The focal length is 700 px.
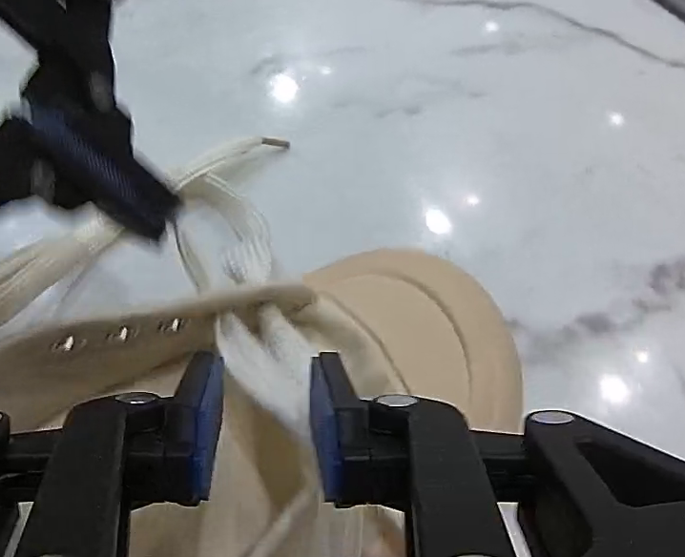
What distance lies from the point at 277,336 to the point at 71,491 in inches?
5.09

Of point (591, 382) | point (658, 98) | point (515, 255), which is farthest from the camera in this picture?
point (658, 98)

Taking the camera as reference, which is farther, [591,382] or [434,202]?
[434,202]

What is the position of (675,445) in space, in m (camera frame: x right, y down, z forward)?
(0.141, 0.073, 0.273)

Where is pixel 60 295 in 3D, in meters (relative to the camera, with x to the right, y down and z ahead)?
(-0.117, 0.009, 0.283)

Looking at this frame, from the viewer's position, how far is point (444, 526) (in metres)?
0.069

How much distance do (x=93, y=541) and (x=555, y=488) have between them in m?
0.051

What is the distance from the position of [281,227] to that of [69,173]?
15.5cm

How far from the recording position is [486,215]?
1.090 ft

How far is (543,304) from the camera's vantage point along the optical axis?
30.6cm

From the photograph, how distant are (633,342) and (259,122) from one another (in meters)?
0.209

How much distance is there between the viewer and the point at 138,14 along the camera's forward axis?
1.299 feet

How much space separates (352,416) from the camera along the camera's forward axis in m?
0.108

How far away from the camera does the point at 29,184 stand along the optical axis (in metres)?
0.160

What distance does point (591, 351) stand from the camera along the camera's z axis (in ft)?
0.968

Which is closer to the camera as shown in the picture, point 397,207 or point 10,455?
point 10,455

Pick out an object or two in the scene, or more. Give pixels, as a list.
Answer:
- lace (262, 366)

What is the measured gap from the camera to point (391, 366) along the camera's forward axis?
0.214 m
